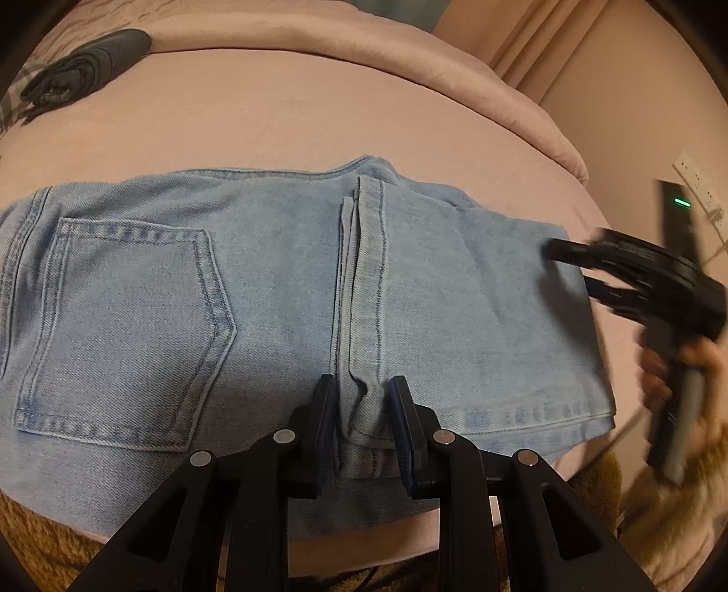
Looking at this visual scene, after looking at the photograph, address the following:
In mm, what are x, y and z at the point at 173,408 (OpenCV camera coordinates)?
(-73, 36, 86)

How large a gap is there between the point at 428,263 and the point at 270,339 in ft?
0.31

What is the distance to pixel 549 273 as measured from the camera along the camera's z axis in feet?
0.66

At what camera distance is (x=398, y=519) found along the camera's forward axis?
0.333 feet

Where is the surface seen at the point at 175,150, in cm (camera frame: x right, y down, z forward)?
(-12.9, -11.1, 13.9)

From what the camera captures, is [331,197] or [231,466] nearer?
[231,466]

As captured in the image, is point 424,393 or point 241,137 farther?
point 241,137

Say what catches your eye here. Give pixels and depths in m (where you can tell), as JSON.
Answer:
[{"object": "rolled dark grey garment", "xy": [87, 68]}, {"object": "pink bed sheet", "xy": [282, 119], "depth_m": 0.186}]

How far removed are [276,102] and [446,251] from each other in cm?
20.5

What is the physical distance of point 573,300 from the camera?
198 mm

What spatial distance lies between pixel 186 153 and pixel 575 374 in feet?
1.05

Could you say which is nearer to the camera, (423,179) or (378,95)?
(423,179)

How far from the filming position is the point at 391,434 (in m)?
0.11

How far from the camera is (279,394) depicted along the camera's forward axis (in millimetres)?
104

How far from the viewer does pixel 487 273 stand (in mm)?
175

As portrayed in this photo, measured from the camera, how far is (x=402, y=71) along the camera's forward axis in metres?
0.35

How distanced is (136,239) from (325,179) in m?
0.11

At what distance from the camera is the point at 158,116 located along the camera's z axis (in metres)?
0.15
